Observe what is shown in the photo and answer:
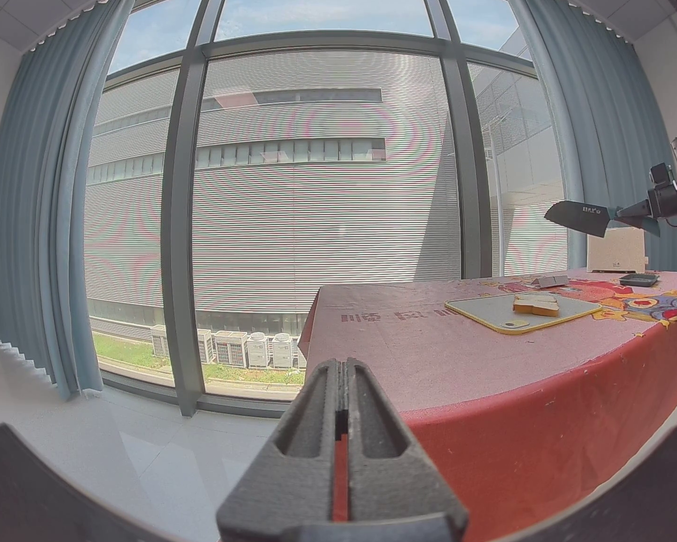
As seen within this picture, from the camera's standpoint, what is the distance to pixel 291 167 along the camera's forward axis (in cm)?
111.4

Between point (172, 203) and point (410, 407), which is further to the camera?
point (172, 203)

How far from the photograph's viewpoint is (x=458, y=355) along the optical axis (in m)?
0.25

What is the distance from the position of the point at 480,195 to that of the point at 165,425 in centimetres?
188.8

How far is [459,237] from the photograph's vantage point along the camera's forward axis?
1.18 meters

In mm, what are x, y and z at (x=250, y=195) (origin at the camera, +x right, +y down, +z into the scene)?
(-432, -364, 1129)

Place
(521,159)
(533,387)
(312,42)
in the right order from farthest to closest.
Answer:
(521,159)
(312,42)
(533,387)

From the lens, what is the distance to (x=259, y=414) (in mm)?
1194

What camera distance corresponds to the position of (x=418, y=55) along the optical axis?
104.0 cm

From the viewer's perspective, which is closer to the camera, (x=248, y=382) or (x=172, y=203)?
(x=172, y=203)

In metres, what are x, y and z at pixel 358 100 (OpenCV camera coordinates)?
(0.109, -0.868, 1.073)

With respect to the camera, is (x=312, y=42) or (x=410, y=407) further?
(x=312, y=42)

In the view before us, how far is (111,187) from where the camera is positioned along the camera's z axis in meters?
1.05

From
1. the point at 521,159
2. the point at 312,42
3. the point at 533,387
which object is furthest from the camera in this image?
the point at 521,159

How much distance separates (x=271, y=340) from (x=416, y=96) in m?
1.50

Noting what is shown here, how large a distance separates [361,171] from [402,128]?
0.32 m

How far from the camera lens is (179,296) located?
106.7 cm

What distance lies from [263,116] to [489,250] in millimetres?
1291

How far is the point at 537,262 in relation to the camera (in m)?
1.16

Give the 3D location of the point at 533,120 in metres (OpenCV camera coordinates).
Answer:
(1.178, -0.850, 1.056)

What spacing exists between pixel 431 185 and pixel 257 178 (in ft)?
2.86

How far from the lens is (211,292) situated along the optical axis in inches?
46.88

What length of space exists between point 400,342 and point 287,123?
3.876ft
